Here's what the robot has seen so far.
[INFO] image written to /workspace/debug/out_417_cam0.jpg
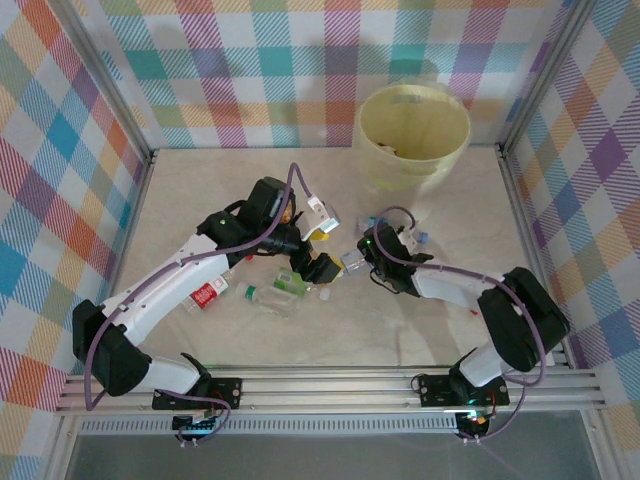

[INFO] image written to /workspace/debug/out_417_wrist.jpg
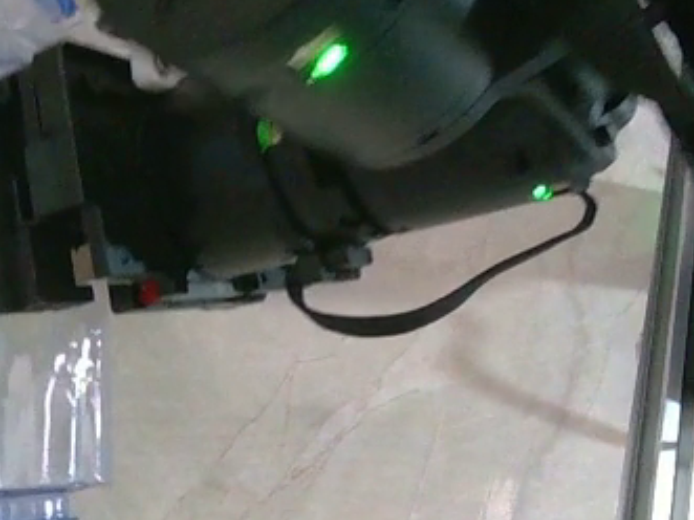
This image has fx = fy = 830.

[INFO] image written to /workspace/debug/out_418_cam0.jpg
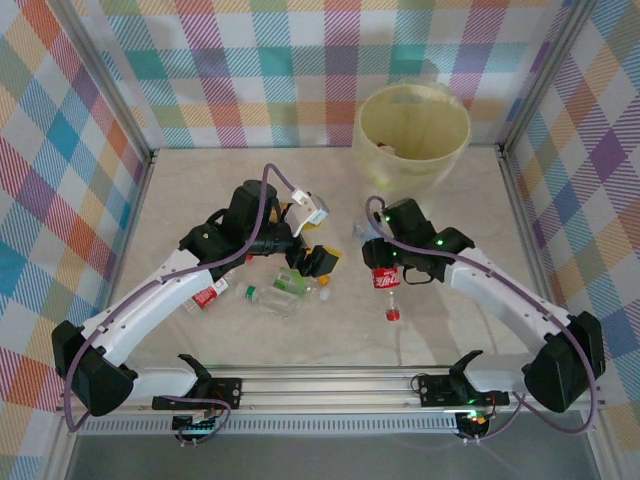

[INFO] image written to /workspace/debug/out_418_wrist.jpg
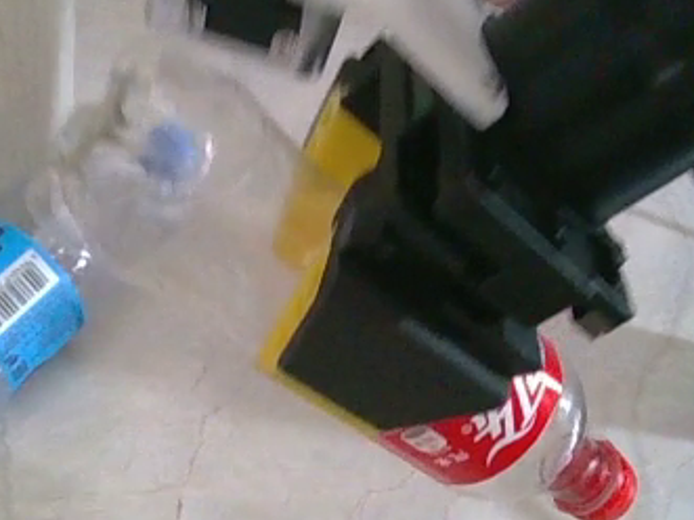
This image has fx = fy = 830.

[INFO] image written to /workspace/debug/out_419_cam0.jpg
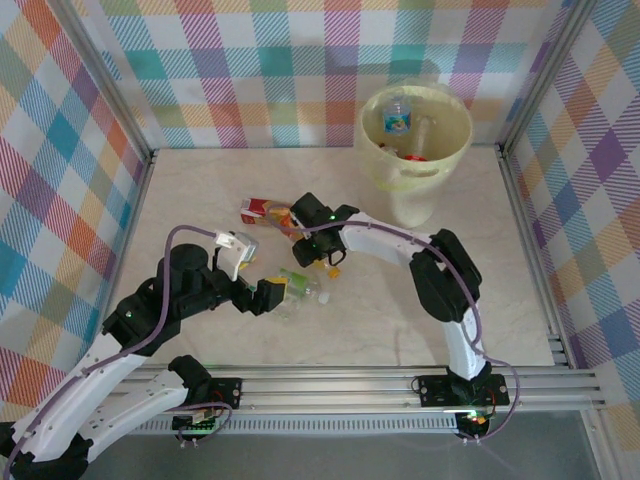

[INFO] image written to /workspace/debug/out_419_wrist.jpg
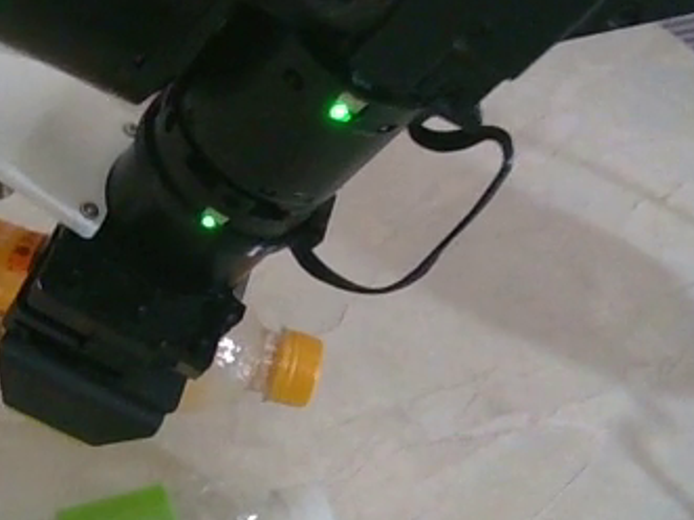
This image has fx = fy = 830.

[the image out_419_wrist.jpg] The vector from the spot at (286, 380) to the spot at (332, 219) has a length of 6.9 in.
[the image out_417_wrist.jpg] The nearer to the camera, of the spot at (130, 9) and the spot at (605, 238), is the spot at (130, 9).
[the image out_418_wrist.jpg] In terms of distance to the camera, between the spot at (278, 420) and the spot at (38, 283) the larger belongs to the spot at (278, 420).
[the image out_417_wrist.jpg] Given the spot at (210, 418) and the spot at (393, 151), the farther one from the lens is the spot at (210, 418).
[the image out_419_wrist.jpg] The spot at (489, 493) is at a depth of 15.9 in.
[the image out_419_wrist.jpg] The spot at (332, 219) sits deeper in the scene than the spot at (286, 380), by 6.3 in.
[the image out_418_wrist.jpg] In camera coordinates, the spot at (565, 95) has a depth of 7.1 in.
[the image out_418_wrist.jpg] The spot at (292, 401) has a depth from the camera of 16.1 in.
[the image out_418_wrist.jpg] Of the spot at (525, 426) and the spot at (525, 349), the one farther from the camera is the spot at (525, 426).
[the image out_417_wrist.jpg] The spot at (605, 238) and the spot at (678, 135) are 11.6 in apart.
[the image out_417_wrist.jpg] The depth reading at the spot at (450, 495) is 13.9 in.
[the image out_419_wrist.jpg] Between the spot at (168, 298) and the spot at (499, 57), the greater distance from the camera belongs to the spot at (168, 298).
